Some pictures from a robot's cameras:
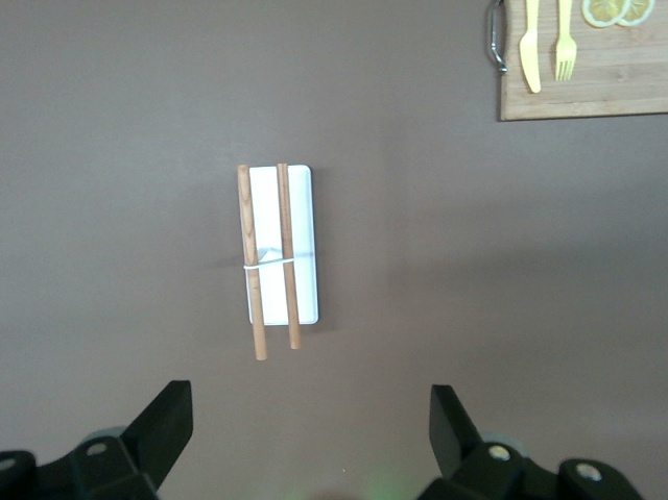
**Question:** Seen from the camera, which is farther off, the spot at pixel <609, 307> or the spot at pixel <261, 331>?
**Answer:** the spot at pixel <609, 307>

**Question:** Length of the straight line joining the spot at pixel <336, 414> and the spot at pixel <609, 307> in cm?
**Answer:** 46.5 centimeters

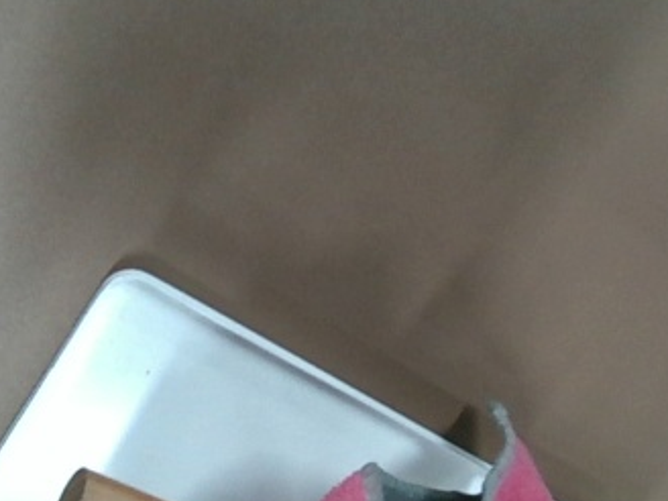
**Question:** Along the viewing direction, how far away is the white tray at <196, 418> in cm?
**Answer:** 26.6 centimeters

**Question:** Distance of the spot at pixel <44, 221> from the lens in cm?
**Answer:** 24.1 centimeters

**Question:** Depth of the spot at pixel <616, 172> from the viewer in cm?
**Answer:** 29.5 centimeters

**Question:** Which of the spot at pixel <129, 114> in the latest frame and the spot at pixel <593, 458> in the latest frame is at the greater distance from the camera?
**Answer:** the spot at pixel <593, 458> in the latest frame

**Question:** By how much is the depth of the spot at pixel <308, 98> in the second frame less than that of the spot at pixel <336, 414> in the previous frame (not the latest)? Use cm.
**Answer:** 40.7 centimeters

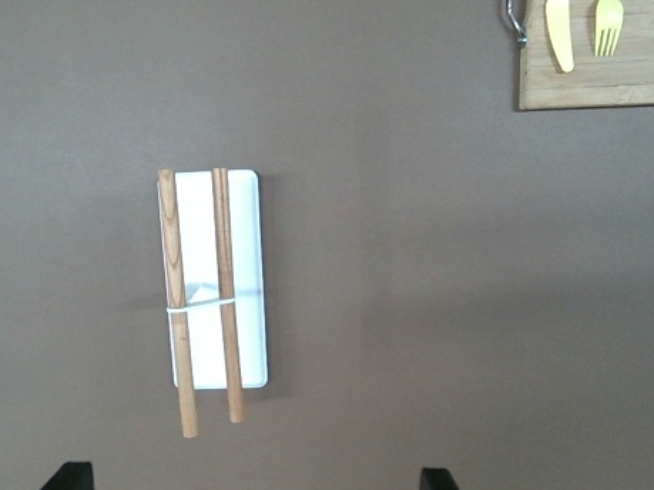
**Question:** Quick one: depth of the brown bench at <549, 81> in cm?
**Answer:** 59.2 centimeters

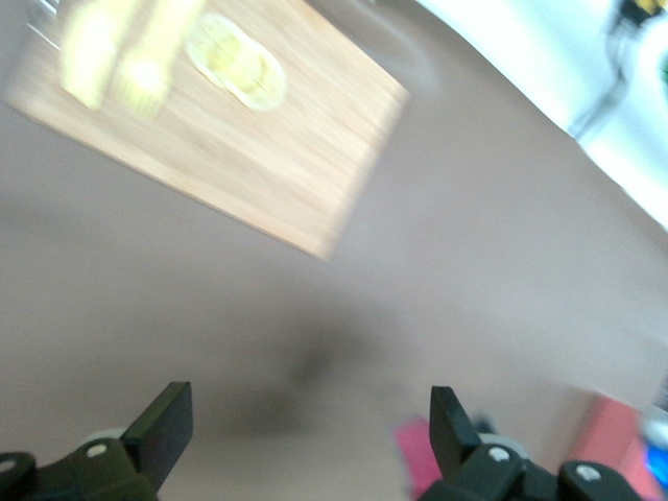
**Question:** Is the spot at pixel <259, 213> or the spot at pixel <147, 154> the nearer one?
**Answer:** the spot at pixel <147, 154>

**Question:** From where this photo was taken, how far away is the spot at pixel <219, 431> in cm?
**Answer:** 50.1 centimeters

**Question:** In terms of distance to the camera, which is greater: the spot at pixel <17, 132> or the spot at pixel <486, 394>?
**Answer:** the spot at pixel <486, 394>

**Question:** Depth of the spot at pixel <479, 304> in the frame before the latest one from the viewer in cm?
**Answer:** 62.1 centimeters

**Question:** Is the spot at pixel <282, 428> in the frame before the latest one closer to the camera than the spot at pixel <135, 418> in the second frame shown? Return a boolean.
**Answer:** false

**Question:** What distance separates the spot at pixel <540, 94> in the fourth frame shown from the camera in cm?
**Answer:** 60.9 centimeters

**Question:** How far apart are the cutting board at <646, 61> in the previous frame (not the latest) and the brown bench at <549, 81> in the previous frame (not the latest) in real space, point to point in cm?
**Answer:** 10.0 centimeters

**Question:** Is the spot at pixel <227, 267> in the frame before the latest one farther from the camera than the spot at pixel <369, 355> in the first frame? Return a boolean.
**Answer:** false

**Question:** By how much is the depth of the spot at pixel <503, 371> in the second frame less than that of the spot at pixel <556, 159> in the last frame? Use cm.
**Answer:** 36.8 centimeters

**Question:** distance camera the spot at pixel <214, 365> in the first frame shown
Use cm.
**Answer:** 64.7 centimeters

